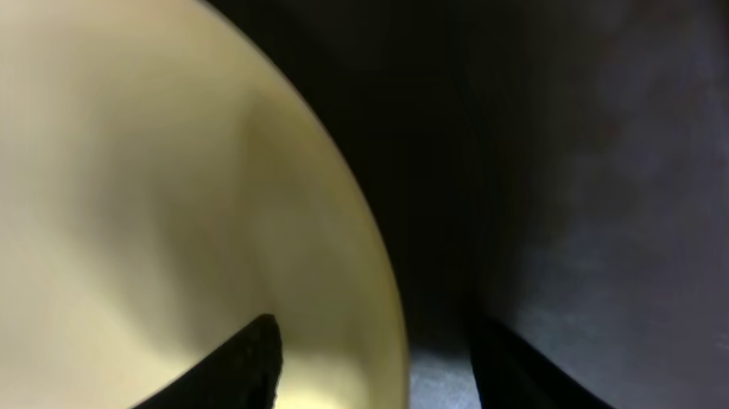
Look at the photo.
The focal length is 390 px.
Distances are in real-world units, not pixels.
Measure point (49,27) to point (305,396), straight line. Somewhere around 11.6 centimetres.
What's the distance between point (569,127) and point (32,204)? roughly 14.5 centimetres
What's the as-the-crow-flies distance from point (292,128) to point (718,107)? Roughly 10.2 centimetres in a straight line.
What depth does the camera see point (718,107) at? About 8.9 centimetres.
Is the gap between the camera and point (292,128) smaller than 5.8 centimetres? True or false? false
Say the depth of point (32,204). About 10.9 centimetres from the camera.
